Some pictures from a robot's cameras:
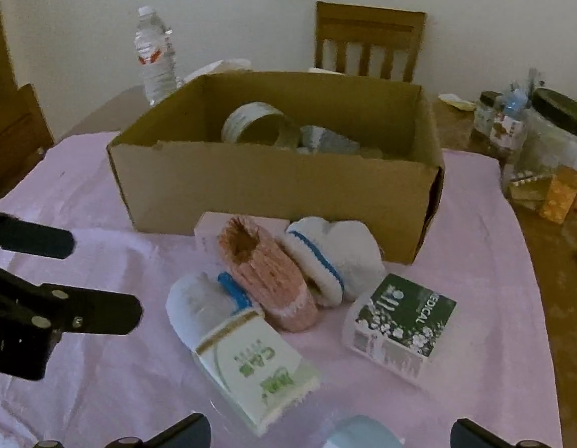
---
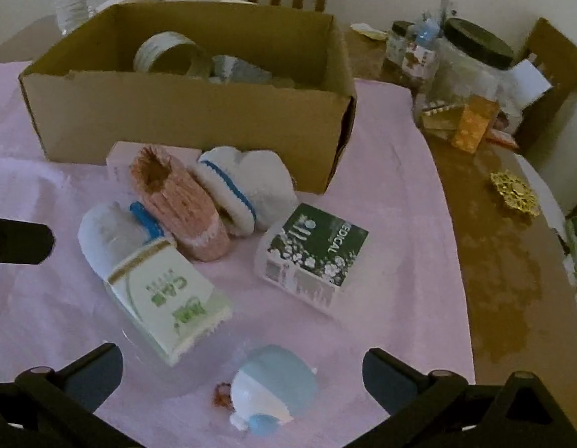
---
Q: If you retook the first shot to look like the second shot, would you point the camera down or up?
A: down
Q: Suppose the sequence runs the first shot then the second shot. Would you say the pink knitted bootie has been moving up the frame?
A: yes
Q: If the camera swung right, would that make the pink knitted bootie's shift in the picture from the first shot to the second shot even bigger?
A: yes
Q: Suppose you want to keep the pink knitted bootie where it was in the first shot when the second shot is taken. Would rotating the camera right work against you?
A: yes
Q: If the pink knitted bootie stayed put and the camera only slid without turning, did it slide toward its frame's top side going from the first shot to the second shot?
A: no
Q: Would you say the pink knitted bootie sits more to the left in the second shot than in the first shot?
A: yes
